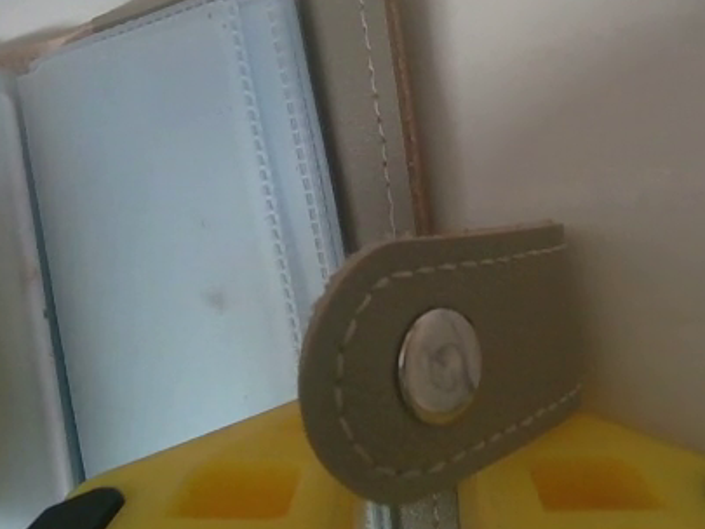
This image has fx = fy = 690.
gripper opening for the snap strap (millimeters) = 24
distance camera to the snap strap (millimeters) = 64
